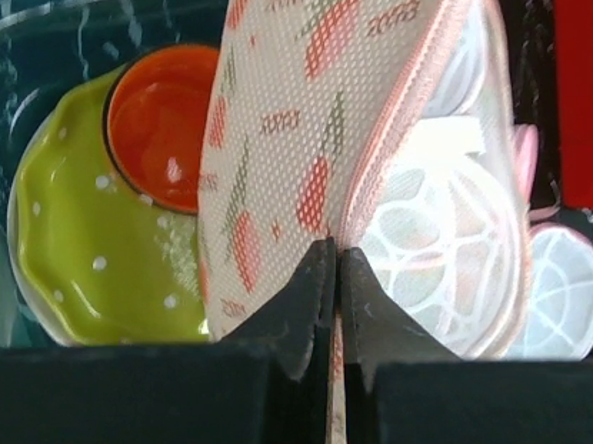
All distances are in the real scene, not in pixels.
> I'm wondering how far the point at (x=45, y=334) is from the point at (x=169, y=39).
200 millimeters
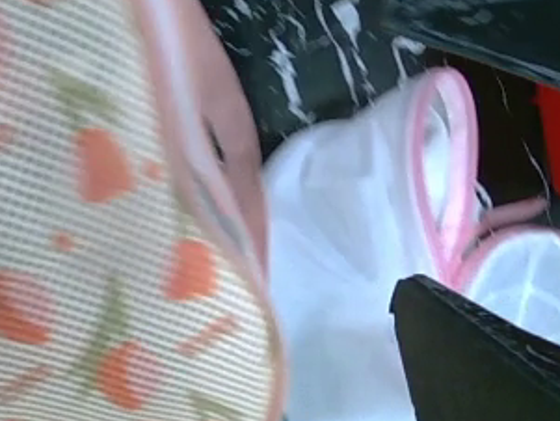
> I'm wondering how far the point at (x=557, y=235) is from the point at (x=270, y=40).
195 millimeters
